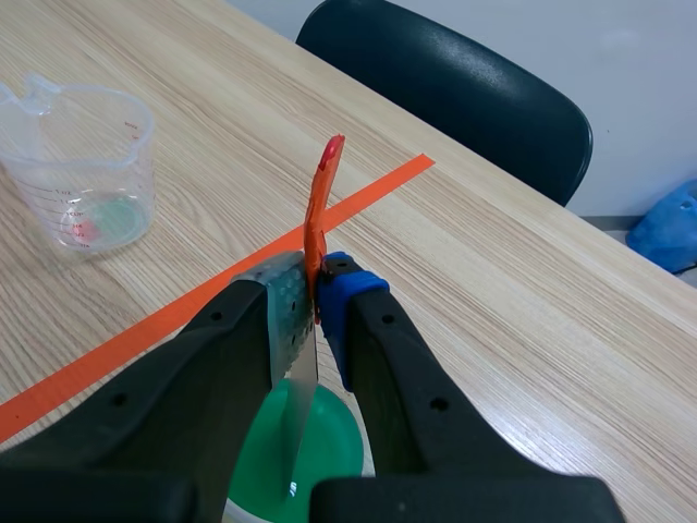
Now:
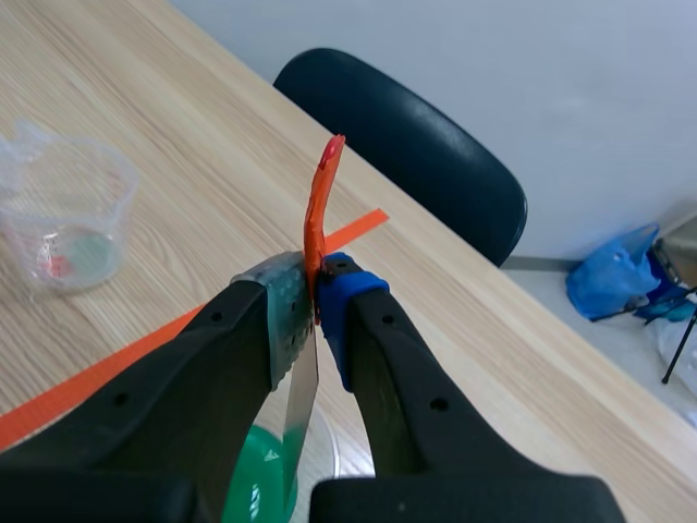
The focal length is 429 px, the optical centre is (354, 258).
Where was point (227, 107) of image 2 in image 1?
[249, 67]
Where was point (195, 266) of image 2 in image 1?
[229, 223]
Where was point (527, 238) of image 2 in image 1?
[580, 195]
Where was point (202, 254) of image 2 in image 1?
[235, 211]
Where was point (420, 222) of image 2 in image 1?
[470, 165]
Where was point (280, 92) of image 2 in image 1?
[303, 48]
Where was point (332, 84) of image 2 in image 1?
[358, 31]
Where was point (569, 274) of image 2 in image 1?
[629, 231]
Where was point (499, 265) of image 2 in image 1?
[564, 204]
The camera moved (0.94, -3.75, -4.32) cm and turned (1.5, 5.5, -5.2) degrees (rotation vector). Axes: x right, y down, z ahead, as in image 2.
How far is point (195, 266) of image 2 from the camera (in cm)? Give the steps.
Match in image 1: (229, 223)
Lens distortion: small
With the camera's turn undone = (229, 223) rotated by (-1.5, -5.5, 5.2) degrees = (187, 220)
Shift in y = 220 − 266 = -46 px
Pixels from centre = 220 − 258 = -38 px
Depth = (focal length × move down − pixels from centre × move ahead) / shift = (429 × (-3.75) − (-38) × (-4.32)) / (-46) = (-1608.75 − 164.16) / (-46) = -1772.91 / (-46) = 38.5 cm
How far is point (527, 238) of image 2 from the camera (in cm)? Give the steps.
Match in image 1: (580, 195)
Lens distortion: small
With the camera's turn undone = (580, 195) rotated by (-1.5, -5.5, 5.2) degrees = (533, 227)
Shift in y = 227 − 238 = -11 px
Pixels from centre = 227 − 258 = -31 px
Depth = (focal length × move down − pixels from centre × move ahead) / shift = (429 × (-3.75) − (-31) × (-4.32)) / (-11) = (-1608.75 − 133.92) / (-11) = -1742.67 / (-11) = 158.4 cm
